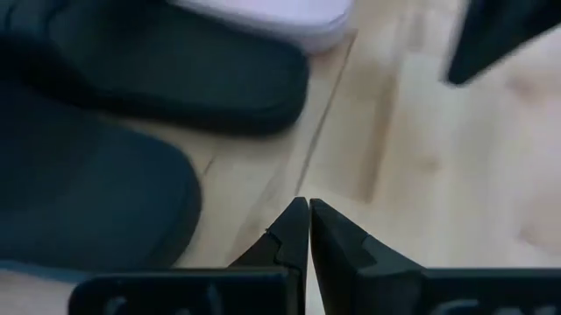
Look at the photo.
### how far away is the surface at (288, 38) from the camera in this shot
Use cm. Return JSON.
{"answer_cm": 23.8}

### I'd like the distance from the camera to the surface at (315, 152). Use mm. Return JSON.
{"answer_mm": 223}

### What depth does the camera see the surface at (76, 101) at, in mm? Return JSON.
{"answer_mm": 194}

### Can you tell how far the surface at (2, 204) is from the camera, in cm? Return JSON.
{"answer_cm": 15.7}

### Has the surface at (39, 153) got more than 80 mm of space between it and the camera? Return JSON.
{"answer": true}

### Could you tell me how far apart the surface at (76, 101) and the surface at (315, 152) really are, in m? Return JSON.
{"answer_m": 0.174}

